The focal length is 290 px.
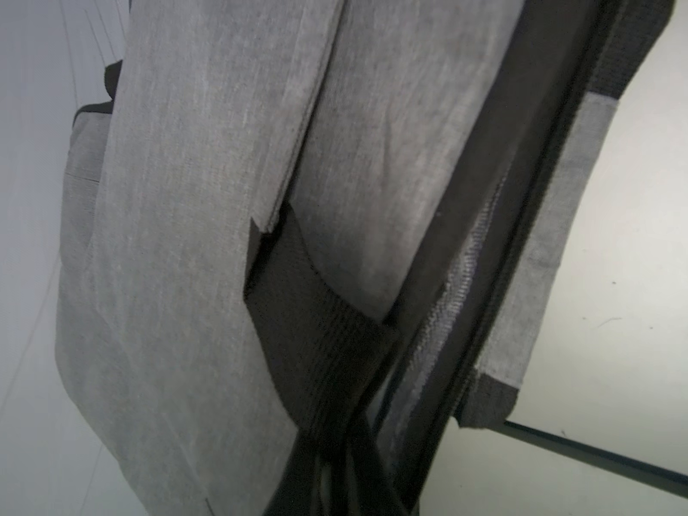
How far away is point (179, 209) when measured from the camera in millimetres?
132

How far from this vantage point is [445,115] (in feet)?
0.24

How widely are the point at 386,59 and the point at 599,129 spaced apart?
8.7cm

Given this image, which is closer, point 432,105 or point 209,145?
point 432,105

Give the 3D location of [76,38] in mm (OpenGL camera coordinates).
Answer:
(-327, 251, -334)

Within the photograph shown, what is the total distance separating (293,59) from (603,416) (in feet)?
0.63

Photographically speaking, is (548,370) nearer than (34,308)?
Yes

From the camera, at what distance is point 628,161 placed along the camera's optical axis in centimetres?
12.3

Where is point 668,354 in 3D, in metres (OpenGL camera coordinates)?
(0.133, -0.037, -0.124)

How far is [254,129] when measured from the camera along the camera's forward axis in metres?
0.10

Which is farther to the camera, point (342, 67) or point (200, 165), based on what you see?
point (200, 165)

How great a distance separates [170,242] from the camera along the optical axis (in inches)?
5.39

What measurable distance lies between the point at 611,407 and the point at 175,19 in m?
0.26

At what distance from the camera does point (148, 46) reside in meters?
0.15

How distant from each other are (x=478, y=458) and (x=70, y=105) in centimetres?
51.9

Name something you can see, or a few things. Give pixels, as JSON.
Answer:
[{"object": "zip", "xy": [490, 303]}]

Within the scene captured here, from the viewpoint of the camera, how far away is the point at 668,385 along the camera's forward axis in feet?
0.41

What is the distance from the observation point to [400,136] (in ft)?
0.26
